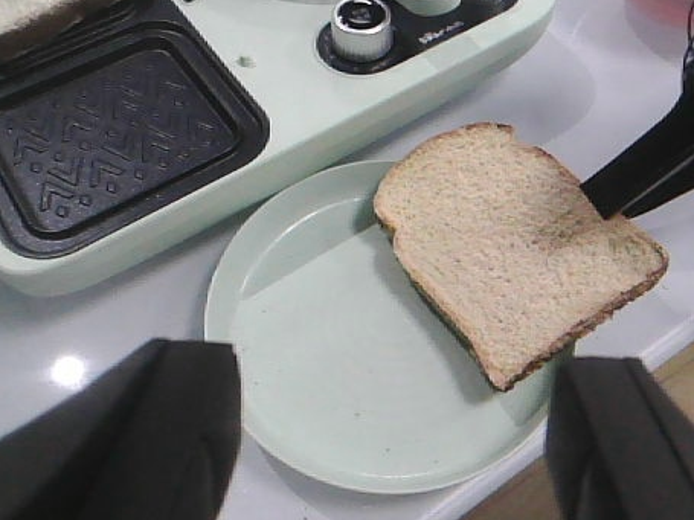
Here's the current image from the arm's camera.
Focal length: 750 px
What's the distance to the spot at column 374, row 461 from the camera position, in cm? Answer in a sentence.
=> The spot at column 374, row 461 lies at roughly 34.8 cm from the camera.
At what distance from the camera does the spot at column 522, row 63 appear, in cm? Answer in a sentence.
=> From the viewpoint of this photo, the spot at column 522, row 63 is 49.0 cm away.
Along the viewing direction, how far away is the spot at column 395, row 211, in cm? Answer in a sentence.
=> The spot at column 395, row 211 is at a depth of 39.4 cm.
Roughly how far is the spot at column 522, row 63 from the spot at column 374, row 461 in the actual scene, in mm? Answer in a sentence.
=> The distance of the spot at column 522, row 63 from the spot at column 374, row 461 is about 285 mm.
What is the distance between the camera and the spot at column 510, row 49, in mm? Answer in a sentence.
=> The distance between the lens and the spot at column 510, row 49 is 430 mm.
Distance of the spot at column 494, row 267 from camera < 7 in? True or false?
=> false
